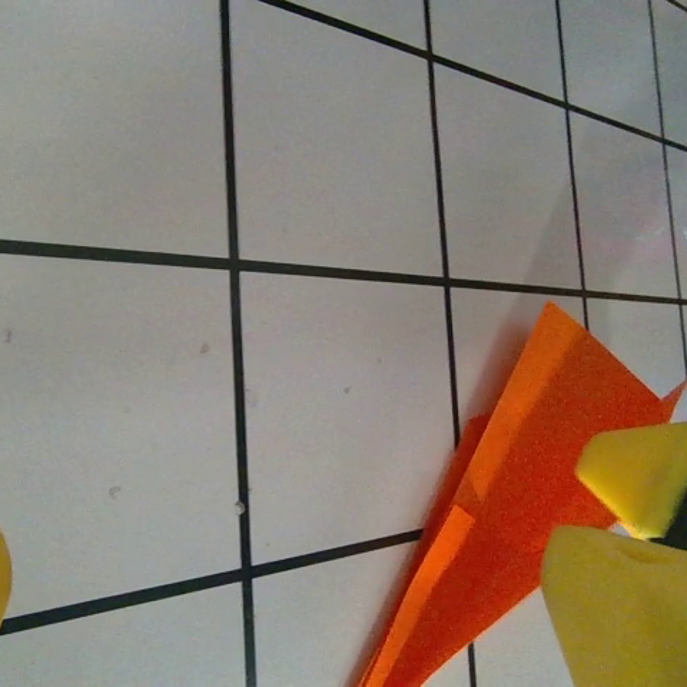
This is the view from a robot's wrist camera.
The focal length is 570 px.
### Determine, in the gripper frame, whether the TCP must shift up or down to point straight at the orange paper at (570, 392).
down

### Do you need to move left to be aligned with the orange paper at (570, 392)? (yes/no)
no

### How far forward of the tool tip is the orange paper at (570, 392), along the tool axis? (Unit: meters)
0.152 m

